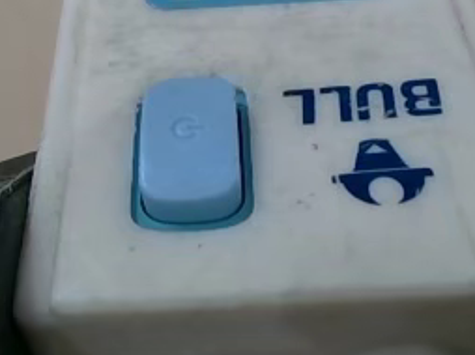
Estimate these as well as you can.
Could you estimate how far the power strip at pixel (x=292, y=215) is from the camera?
Approx. 7.3 cm

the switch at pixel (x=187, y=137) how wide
Approx. 1.0 cm

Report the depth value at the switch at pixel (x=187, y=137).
Approx. 7.7 cm

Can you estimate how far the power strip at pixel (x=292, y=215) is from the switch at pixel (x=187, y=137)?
Approx. 1.3 cm

